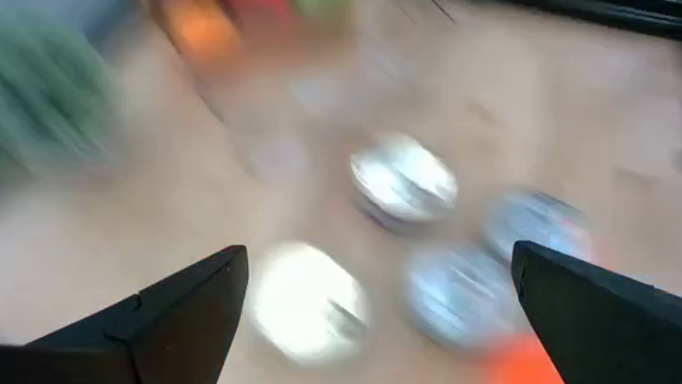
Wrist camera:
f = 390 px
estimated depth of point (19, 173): 411 mm
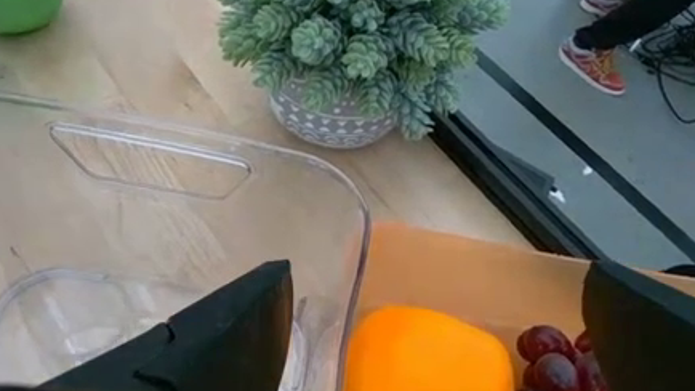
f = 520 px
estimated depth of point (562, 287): 246 mm
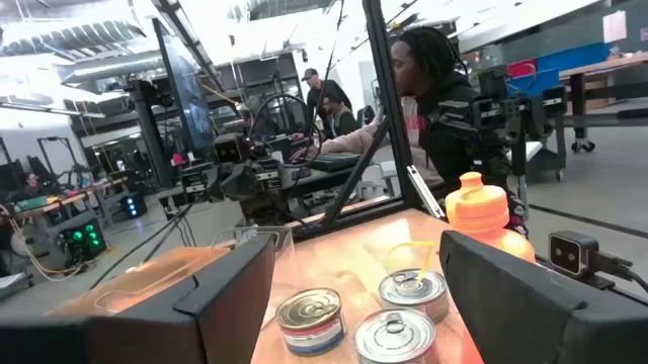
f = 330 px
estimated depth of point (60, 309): 540 mm
